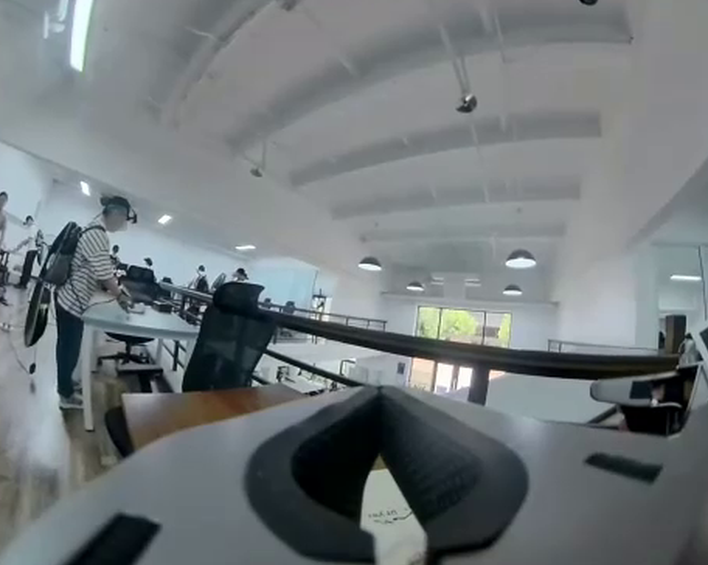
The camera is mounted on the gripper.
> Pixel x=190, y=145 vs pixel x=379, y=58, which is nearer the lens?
pixel x=379, y=58
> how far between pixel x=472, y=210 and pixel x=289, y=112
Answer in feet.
13.1
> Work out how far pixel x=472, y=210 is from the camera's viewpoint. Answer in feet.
14.9
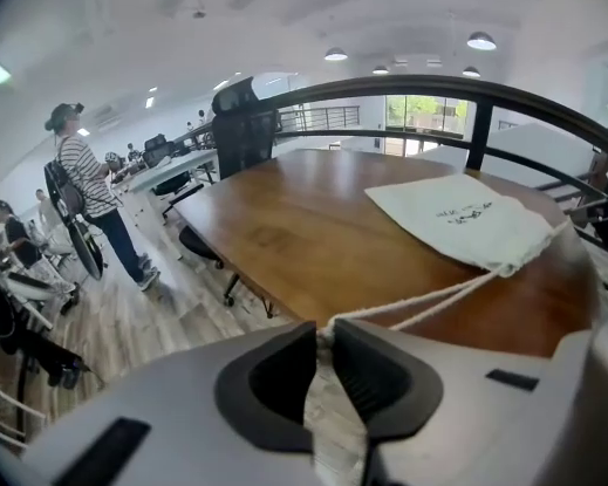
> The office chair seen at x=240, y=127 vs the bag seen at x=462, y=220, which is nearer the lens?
bag
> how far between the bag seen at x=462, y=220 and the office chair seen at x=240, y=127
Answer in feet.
3.6
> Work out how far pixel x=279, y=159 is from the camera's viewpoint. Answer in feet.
2.2
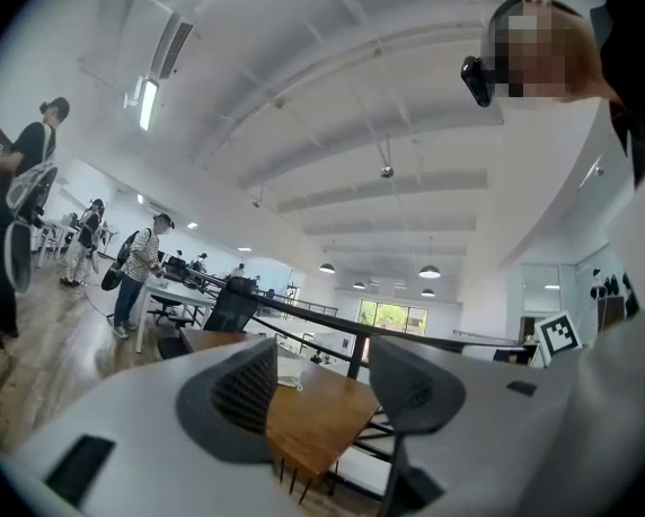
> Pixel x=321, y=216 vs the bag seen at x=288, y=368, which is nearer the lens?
bag seen at x=288, y=368
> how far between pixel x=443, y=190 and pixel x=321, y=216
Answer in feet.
11.4
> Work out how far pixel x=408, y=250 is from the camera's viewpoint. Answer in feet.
18.5
